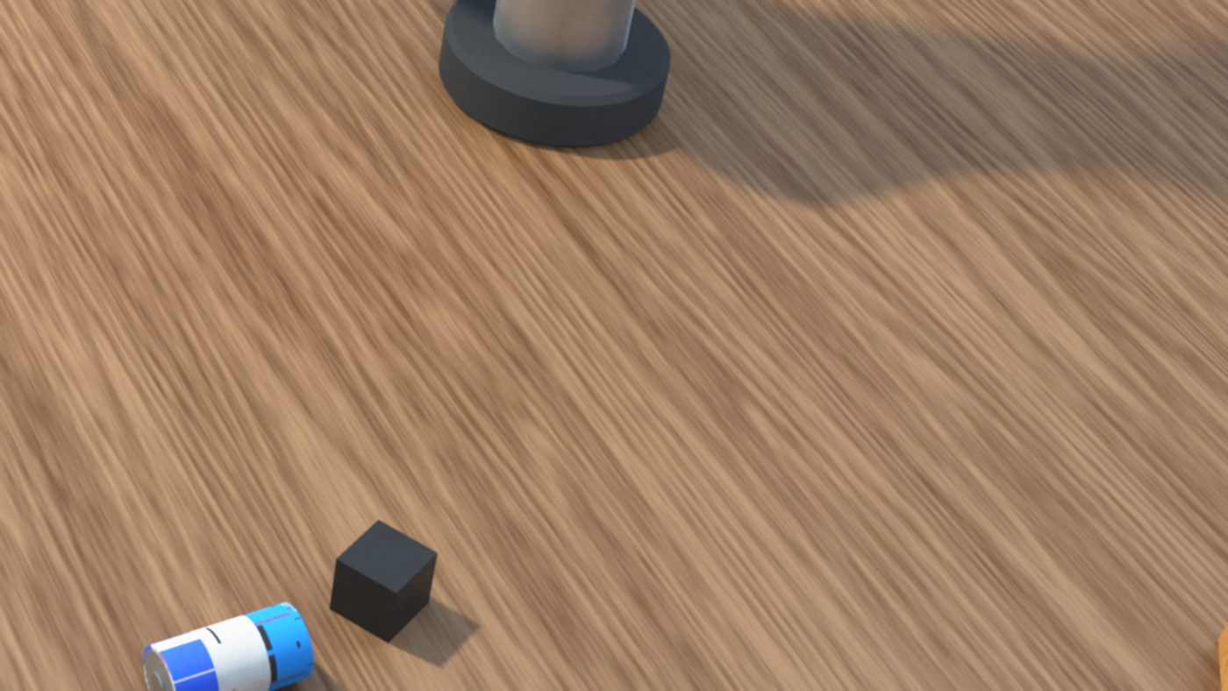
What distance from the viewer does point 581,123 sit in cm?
128.8

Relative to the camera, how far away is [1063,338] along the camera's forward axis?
1.245 metres

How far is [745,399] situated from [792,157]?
0.735 feet

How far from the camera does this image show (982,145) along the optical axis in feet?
4.527

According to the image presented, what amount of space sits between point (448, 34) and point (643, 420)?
297 millimetres

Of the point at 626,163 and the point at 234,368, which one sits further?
the point at 626,163

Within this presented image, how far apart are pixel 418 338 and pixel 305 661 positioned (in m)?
0.245

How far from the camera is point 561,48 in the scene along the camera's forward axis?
1287 mm

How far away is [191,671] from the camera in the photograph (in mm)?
922

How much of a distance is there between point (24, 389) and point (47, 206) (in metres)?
0.141

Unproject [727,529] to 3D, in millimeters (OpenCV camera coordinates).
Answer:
(53, 86, 1085)

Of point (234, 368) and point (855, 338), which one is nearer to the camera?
point (234, 368)

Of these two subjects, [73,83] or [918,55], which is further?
[918,55]

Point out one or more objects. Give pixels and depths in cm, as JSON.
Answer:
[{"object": "cube", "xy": [382, 580], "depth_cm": 97.7}]

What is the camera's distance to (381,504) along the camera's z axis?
105.7 cm

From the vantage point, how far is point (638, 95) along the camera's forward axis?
1298 mm

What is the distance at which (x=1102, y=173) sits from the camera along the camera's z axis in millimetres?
1379

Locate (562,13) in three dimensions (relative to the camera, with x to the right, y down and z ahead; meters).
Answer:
(-0.028, -0.183, 1.273)
